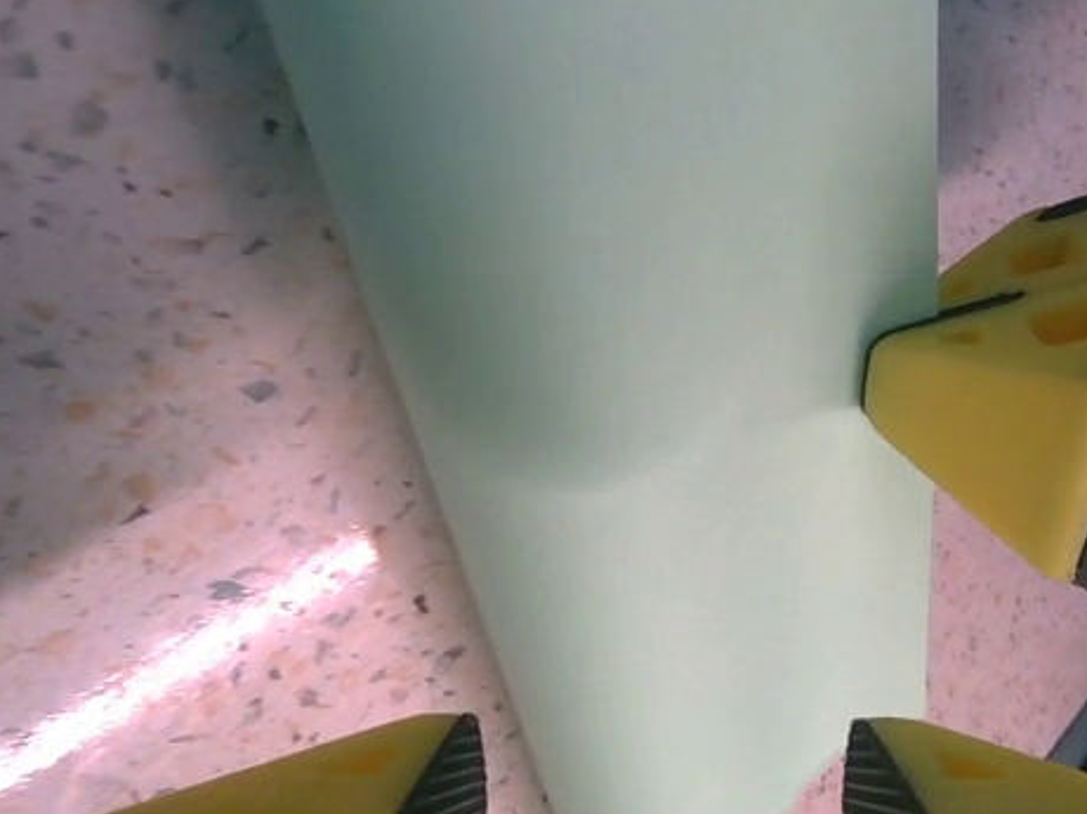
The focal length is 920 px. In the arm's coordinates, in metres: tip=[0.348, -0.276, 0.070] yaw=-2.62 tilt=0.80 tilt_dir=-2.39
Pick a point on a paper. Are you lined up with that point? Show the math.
Paper: pixel (616, 100)
Where the gripper would land if lowered straight down: (383, 574)
Error right in the image ≈ 0.014 m
Error up in the image ≈ 0.065 m
Image right, in the arm's axes = (cos(yaw), sin(yaw)) = (cos(-2.62), sin(-2.62)) = (-0.867, -0.498)
Image up, in the arm's axes = (-sin(yaw), cos(yaw)) = (0.498, -0.867)
Move = error right × image right + error up × image up = 0.014 × (-0.867, -0.498) + 0.065 × (0.498, -0.867) = (0.020, -0.063) m
Goal = tip + move = (0.348, -0.276) + (0.020, -0.063) = (0.368, -0.339) m
Distance to move = √(0.020² + (-0.063)²) = 0.066 m
Lined up (within 0.02 m)? 0.066 ≥ 0.02, so no
